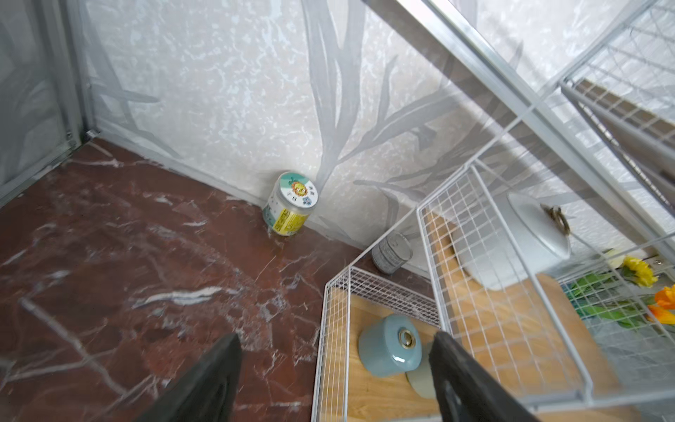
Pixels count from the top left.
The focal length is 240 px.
vertical distance from gripper axis to the blue-grey tea canister @ (390, 347) (tool frame)?
A: 0.238 m up B: 0.238 m down
B
Need depth of the grey can @ (392, 252) from the camera.
A: 0.520 m B: 1.106 m
A
From the fingertips, how far forward (along the gripper axis) is the blue-grey tea canister @ (390, 347)?
A: 0.077 m B: 0.162 m
B
right shift needed to reach the blue-grey tea canister @ (390, 347)?
A: No B: Yes
B
